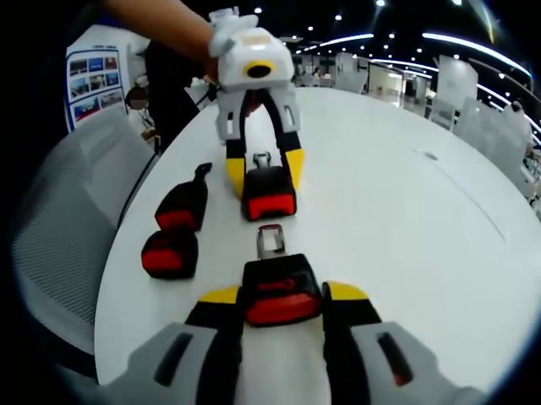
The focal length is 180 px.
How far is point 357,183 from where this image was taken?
0.713ft

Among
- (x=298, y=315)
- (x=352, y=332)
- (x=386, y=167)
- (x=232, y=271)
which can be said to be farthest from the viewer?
(x=386, y=167)

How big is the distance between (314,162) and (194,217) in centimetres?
18.8

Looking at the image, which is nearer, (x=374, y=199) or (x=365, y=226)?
(x=365, y=226)

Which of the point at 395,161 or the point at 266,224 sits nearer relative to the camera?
the point at 266,224

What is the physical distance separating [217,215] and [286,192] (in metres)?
0.083

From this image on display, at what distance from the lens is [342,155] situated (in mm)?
279

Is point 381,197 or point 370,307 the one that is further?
point 381,197

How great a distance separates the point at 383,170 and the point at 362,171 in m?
0.041

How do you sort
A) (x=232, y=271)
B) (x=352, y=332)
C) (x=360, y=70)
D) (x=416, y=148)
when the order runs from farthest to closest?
(x=360, y=70) > (x=416, y=148) > (x=232, y=271) > (x=352, y=332)

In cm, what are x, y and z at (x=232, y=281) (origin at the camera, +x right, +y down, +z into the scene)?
(-3.6, 6.0, 13.2)

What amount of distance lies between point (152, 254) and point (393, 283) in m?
0.202

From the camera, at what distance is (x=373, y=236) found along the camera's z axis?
0.153m

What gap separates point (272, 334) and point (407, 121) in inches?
32.02

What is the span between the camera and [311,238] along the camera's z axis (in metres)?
0.159

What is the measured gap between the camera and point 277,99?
175 mm

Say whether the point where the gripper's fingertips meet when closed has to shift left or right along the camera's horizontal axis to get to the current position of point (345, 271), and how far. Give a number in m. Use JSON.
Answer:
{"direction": "right", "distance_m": 0.051}

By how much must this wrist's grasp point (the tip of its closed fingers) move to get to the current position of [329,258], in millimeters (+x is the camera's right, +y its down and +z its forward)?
(40, -18, 16)

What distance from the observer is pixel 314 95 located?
0.882 m

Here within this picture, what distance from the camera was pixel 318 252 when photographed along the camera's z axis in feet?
0.482

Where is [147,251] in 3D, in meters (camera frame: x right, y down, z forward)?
(-0.111, 0.039, 0.120)

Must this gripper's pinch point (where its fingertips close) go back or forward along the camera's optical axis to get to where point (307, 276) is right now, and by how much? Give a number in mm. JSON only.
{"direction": "back", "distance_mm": 19}

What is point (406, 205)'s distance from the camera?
17.9cm

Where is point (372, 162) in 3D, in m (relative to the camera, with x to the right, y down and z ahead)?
(0.157, -0.073, 0.258)

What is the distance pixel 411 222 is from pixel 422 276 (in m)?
0.069

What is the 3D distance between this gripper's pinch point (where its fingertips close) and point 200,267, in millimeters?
74

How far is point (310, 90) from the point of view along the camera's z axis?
3.615ft
